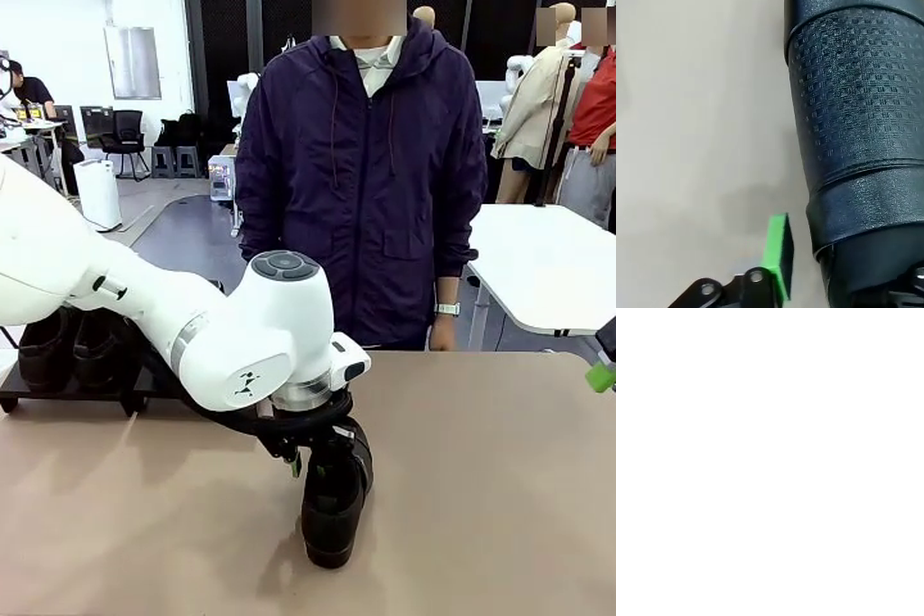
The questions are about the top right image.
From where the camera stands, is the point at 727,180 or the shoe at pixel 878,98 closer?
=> shoe at pixel 878,98
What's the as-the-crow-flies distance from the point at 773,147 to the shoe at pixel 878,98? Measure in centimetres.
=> 8.5
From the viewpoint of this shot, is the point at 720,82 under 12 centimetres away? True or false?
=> False
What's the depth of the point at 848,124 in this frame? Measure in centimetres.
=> 12.0
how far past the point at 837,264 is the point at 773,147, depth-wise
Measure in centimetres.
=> 8.3
